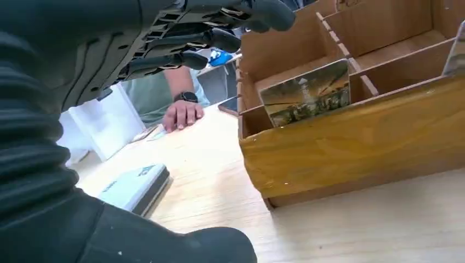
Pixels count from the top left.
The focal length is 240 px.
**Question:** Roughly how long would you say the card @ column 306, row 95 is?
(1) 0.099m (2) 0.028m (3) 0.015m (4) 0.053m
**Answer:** (4) 0.053m

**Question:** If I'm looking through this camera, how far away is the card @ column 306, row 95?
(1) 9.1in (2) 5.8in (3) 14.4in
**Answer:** (2) 5.8in

